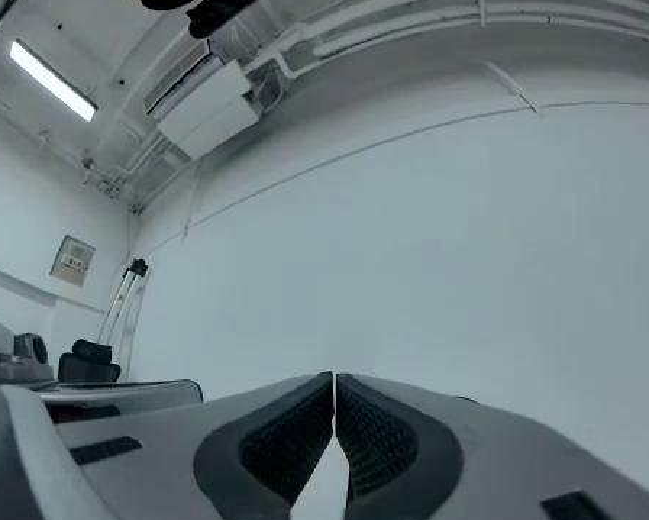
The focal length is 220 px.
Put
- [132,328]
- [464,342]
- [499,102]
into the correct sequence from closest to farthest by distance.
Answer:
[464,342]
[499,102]
[132,328]

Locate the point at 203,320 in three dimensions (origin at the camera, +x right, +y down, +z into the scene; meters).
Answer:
(-0.641, 0.319, 1.055)

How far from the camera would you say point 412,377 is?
0.556m

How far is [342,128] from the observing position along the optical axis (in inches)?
47.58

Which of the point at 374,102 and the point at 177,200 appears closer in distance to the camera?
the point at 374,102

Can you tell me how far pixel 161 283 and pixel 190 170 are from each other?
1280 millimetres

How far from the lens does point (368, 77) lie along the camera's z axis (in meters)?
1.380

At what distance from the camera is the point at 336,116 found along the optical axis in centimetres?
130.0

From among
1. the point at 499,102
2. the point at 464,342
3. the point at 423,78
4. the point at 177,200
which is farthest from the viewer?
the point at 177,200

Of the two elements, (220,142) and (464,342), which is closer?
(464,342)

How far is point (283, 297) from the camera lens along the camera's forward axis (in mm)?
876

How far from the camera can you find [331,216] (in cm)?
94.3

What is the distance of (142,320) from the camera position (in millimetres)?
1427

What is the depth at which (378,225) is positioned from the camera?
0.815m

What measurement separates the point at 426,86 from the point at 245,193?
133.3cm

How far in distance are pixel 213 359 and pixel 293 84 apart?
2073mm

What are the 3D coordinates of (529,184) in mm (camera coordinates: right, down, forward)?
(743, -280, 594)

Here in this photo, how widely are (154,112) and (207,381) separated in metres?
1.970

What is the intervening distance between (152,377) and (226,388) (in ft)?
2.516

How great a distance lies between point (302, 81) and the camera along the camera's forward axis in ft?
5.160

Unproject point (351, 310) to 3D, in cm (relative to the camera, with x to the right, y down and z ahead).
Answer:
(9.0, 17.2, 72.5)

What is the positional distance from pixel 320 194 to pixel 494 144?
2.677ft

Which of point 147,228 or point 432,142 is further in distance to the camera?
point 147,228
